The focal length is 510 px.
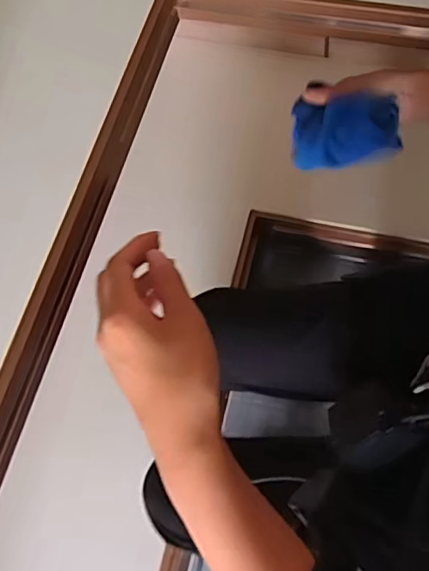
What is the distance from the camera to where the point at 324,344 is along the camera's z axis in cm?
57.3

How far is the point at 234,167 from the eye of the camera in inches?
34.07

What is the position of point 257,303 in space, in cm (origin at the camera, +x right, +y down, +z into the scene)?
(5.8, 1.2, 63.4)

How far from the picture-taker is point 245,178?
0.89 meters

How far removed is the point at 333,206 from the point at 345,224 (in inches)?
1.78

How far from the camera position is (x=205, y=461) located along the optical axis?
0.30 meters

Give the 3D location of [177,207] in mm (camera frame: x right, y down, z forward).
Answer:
(-57, -148, 899)

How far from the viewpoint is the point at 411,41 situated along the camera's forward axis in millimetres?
469

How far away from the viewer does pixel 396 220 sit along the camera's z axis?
2.938ft

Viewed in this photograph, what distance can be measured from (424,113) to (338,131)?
0.10 meters

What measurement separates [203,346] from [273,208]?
66.2cm

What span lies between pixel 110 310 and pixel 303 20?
1.227ft

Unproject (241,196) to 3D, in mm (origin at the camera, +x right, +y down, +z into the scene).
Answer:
(55, -171, 906)

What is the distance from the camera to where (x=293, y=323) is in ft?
1.96

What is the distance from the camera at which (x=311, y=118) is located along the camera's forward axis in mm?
524

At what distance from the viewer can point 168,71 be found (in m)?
0.74
